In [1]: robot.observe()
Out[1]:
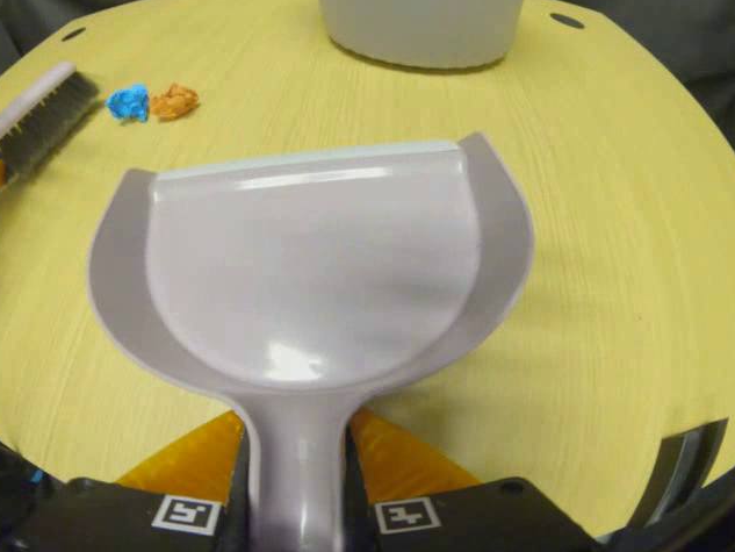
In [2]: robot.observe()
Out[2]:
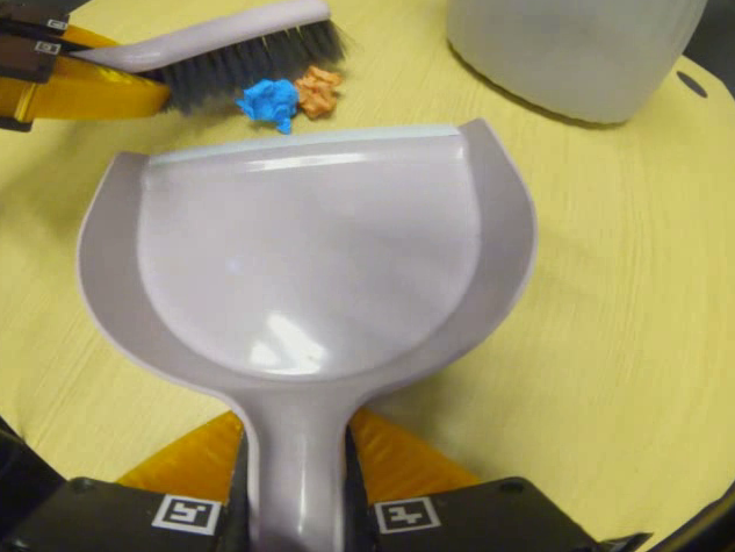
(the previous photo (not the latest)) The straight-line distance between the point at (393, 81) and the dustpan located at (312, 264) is 18.4 centimetres.
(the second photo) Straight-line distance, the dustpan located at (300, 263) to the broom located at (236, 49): 15.5 centimetres.
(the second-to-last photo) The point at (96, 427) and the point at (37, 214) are 18.7 centimetres apart.
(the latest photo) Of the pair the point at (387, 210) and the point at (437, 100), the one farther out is the point at (437, 100).
